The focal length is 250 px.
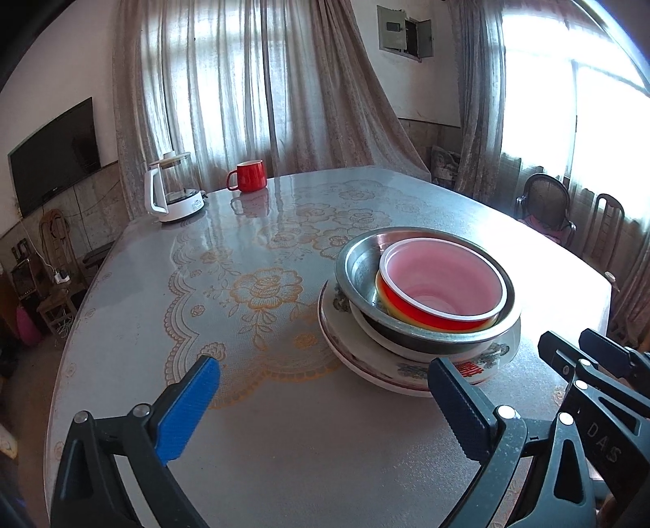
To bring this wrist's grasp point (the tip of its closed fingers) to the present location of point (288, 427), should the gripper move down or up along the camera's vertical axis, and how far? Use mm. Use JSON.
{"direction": "down", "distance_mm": 74}

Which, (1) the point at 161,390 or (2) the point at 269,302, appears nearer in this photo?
(1) the point at 161,390

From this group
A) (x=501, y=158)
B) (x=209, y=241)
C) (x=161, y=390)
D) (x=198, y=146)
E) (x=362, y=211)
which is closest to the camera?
(x=161, y=390)

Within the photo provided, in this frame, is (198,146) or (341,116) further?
(341,116)

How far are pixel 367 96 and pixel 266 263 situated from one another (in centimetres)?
192.6

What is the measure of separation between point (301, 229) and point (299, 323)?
233mm

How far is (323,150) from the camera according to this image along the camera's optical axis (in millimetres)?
1707

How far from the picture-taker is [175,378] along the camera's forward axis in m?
0.196

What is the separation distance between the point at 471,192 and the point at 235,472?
2.756 meters

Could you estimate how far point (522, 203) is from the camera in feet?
4.768

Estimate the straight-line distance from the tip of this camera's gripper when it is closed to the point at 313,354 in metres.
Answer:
0.098

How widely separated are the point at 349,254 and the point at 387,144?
1.982 metres

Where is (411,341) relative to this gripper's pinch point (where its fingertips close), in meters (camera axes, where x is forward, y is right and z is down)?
(0.025, 0.059, 0.004)

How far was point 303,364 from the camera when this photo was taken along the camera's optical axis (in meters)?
0.214

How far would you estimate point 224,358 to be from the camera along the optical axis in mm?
220

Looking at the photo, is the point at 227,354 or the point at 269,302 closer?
the point at 227,354

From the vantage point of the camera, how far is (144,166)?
1.282 m

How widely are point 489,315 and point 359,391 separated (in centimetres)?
11.7

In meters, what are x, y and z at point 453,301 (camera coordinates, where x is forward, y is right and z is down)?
(0.227, 0.131, 0.019)

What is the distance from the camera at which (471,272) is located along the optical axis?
0.690 ft

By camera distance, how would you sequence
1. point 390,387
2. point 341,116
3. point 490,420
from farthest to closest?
point 341,116 → point 390,387 → point 490,420

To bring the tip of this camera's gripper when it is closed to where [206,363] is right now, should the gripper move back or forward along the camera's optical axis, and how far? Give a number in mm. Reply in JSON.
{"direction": "back", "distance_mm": 35}

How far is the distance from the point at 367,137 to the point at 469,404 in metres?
1.983

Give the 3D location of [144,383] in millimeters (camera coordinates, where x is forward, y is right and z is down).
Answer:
(188, -179, 100)

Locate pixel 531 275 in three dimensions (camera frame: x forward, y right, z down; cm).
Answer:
(30.7, 34.7, -1.4)

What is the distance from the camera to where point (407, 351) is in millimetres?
165

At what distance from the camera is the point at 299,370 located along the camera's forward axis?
0.209 meters
